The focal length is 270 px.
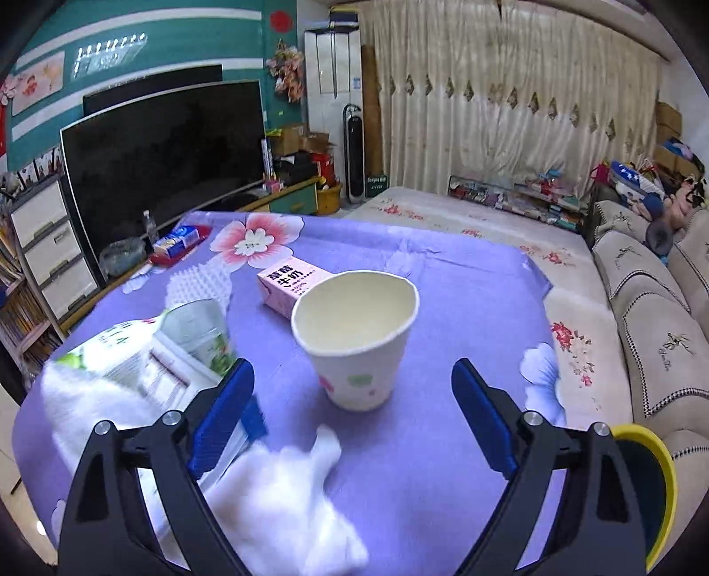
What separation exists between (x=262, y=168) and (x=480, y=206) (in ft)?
5.858

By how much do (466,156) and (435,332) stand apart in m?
2.662

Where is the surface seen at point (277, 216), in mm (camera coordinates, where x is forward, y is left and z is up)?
(424, 121, 120)

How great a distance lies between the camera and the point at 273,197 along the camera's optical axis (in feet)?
5.814

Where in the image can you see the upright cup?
(359, 337)

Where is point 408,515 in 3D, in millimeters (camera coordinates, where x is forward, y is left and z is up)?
(125, -36, -143)

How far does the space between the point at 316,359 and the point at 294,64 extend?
8.578ft

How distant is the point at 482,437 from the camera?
75 mm

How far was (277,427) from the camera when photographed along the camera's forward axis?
18.1 cm

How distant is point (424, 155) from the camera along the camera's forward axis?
2.428m

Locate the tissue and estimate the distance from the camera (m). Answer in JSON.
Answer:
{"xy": [284, 501], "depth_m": 0.101}

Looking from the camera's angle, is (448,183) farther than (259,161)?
Yes

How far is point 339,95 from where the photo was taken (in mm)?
2032

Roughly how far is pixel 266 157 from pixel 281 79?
2.667 feet

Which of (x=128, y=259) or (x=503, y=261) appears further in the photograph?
(x=128, y=259)

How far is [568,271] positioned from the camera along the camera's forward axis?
123.8 cm

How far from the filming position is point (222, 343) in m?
0.155

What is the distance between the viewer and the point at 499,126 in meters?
1.935

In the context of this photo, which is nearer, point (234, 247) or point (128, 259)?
point (234, 247)
